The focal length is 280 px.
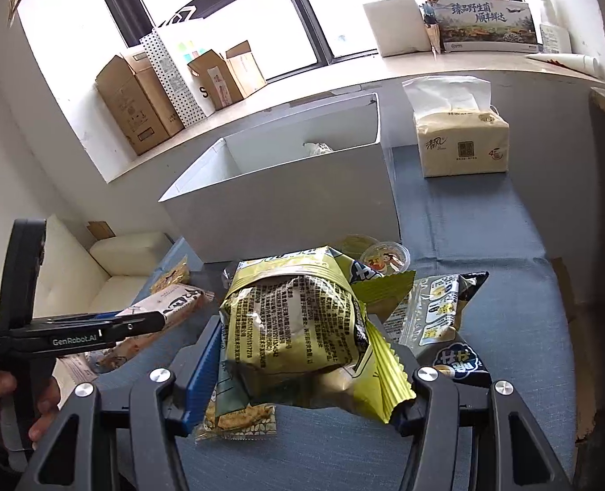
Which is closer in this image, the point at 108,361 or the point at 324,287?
the point at 324,287

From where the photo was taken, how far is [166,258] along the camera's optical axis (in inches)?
18.09

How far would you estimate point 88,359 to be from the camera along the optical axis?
17.1 centimetres

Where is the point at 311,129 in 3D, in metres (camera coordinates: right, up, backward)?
(0.016, 0.189, -0.418)

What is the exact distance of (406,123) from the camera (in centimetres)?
43.1

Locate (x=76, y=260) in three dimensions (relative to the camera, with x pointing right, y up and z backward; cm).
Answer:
(-108.4, -6.6, -98.9)

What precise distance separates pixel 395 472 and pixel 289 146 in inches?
18.14

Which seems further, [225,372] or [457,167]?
[457,167]

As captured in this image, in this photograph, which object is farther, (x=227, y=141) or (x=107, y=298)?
(x=107, y=298)

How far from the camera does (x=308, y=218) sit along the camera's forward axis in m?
0.29

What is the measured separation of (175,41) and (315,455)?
42.98 inches

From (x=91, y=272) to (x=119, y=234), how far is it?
280 millimetres

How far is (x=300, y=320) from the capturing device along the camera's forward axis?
0.10m

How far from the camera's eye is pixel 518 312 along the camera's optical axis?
0.18 metres

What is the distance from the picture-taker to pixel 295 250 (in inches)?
13.17

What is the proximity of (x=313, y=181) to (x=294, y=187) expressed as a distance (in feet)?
0.07

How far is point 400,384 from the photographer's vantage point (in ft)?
0.23

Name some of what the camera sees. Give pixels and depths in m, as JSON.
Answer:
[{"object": "pink packet", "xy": [176, 303], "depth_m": 0.259}, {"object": "tissue pack", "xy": [462, 143], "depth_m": 0.302}, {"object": "crumpled yellow-green snack bag", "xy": [288, 312], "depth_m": 0.100}]
